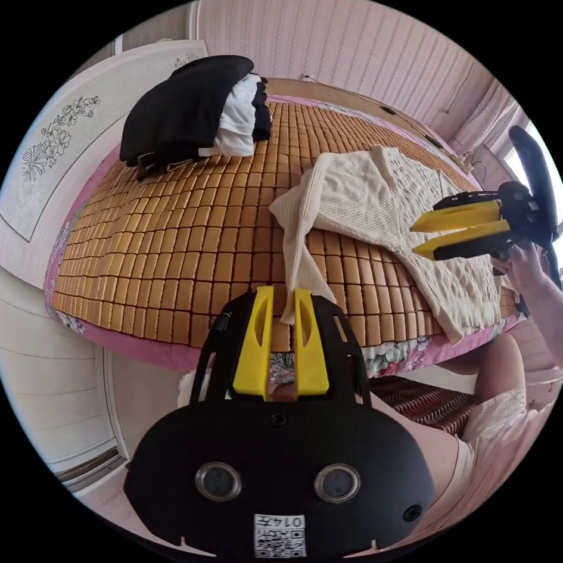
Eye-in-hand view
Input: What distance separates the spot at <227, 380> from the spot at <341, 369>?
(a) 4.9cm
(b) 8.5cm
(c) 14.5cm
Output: (a)
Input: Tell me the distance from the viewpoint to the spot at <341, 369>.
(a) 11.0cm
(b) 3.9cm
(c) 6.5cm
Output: (c)
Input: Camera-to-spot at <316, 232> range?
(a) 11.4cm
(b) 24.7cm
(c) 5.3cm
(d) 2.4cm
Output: (b)
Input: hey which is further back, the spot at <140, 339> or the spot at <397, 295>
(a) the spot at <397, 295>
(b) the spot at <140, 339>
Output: (a)
